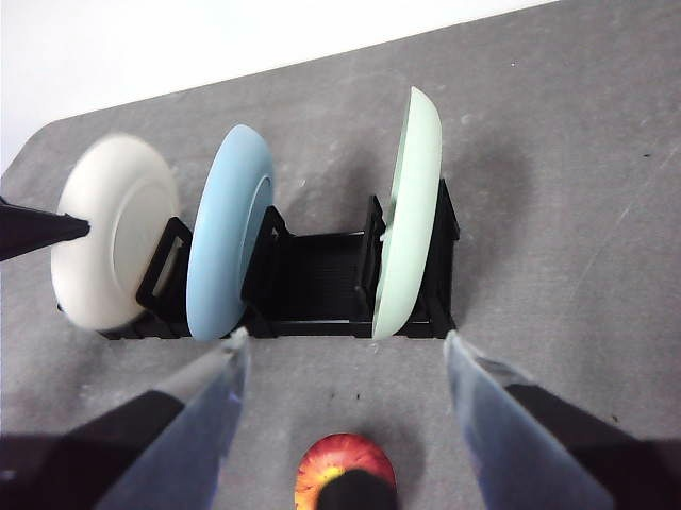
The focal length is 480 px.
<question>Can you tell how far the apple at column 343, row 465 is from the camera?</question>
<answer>32.6 cm</answer>
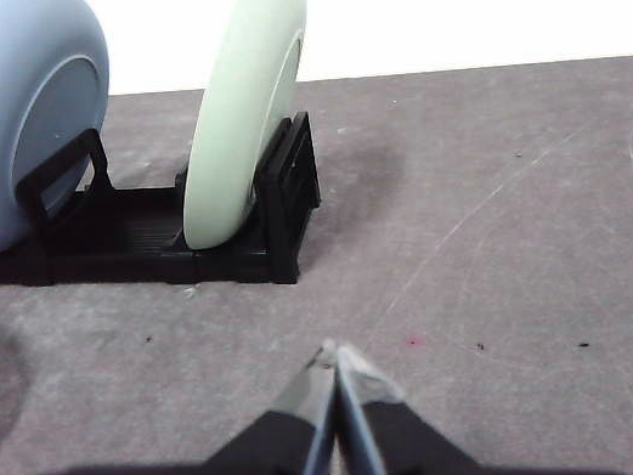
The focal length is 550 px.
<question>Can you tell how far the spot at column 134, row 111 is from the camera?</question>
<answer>73.4 cm</answer>
